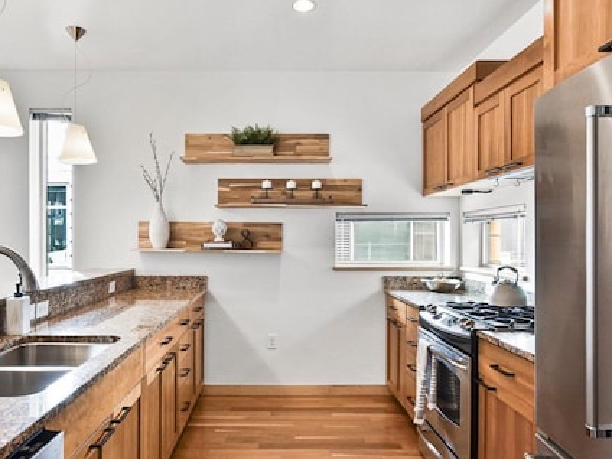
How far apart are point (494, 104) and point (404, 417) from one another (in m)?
2.27

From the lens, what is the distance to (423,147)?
4.30m

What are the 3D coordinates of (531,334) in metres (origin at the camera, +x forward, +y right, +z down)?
(2.25, 0.96, 0.45)

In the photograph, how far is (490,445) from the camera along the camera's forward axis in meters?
2.28

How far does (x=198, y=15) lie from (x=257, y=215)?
5.55ft

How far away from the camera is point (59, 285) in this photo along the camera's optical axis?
2.72 metres

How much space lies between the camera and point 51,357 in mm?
2054

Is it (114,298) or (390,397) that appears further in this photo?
(390,397)

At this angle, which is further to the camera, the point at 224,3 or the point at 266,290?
the point at 266,290

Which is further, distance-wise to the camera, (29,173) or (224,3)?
(29,173)

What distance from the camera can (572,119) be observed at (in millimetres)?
1479

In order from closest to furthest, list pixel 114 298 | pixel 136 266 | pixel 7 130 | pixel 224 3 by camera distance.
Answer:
pixel 7 130
pixel 224 3
pixel 114 298
pixel 136 266

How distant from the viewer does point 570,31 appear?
176cm

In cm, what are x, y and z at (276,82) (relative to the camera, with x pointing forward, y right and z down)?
(424, -25, -123)

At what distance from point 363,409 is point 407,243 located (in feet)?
4.67

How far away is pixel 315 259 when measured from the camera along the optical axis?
4282mm

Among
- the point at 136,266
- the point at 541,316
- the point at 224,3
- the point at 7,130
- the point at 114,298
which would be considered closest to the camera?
the point at 541,316

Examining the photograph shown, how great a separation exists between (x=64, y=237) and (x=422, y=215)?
3.04 metres

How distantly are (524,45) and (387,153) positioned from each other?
136 centimetres

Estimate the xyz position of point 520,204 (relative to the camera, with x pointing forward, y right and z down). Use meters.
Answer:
(3.30, 1.34, -0.16)

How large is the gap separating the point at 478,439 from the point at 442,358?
432mm

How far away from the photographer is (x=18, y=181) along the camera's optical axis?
406 centimetres

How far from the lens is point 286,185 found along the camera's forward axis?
165 inches
